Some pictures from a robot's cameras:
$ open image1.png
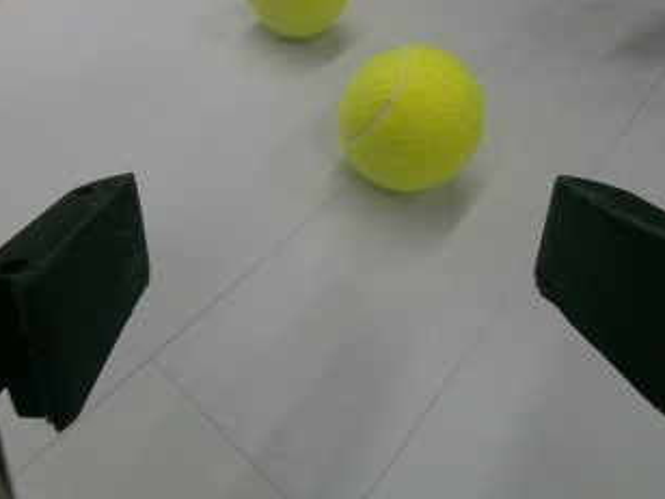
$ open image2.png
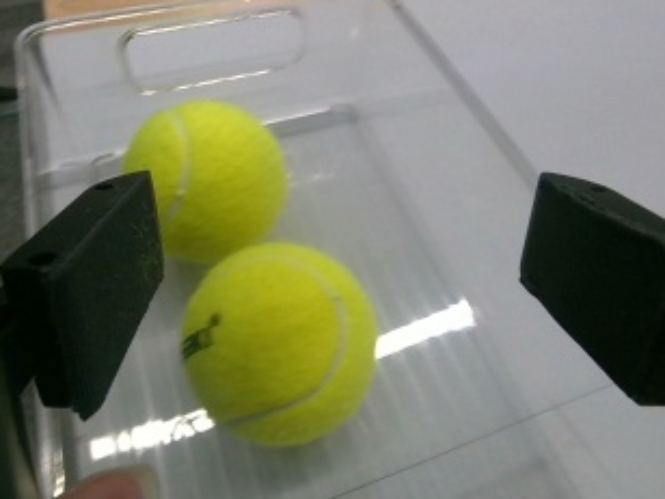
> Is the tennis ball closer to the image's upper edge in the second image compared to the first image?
No.
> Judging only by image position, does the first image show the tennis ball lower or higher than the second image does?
Higher.
